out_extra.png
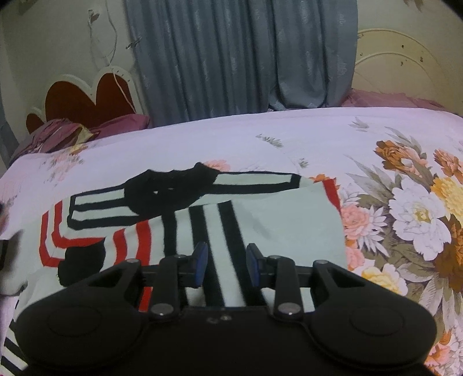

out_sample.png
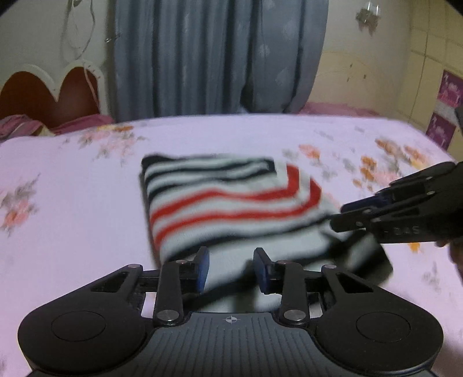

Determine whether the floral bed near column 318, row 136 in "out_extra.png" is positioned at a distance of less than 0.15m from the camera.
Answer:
no
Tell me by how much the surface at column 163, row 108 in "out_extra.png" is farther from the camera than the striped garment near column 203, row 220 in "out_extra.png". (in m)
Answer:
1.135
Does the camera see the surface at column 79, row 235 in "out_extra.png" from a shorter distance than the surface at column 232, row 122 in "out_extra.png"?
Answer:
yes
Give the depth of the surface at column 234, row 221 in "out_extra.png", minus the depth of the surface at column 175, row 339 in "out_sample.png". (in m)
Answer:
0.197
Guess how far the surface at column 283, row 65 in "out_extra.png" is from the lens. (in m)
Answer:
1.105
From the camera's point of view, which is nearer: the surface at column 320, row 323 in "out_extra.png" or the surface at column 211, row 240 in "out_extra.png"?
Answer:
surface at column 320, row 323 in "out_extra.png"
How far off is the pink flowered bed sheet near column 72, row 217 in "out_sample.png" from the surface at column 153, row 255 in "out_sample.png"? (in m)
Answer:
0.159
